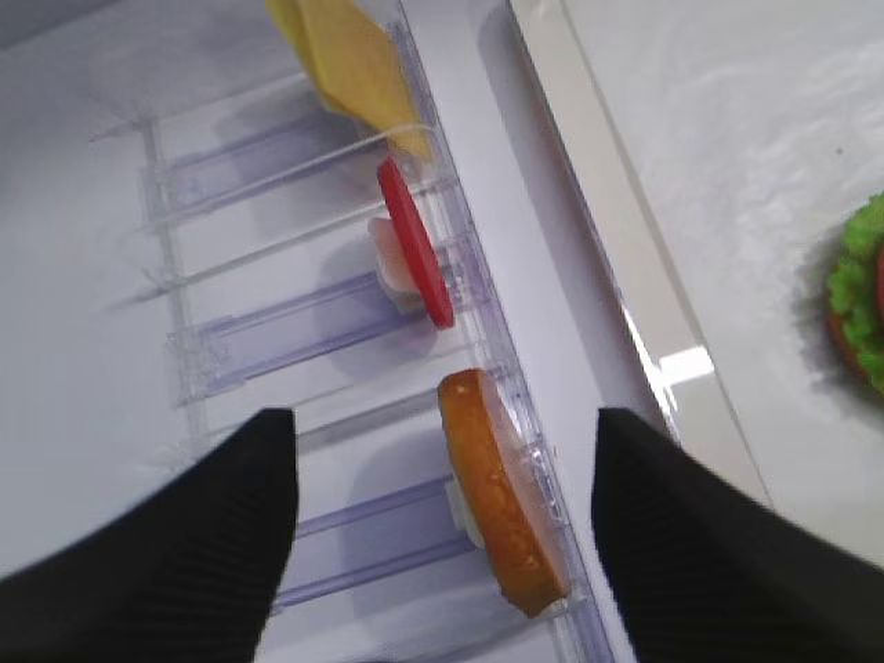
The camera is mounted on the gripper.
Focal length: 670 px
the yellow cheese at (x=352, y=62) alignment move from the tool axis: left: 43 millimeters, then up: 57 millimeters
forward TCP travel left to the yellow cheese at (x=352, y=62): 253 millimeters
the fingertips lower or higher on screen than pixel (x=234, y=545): higher
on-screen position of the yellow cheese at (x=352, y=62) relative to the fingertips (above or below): above
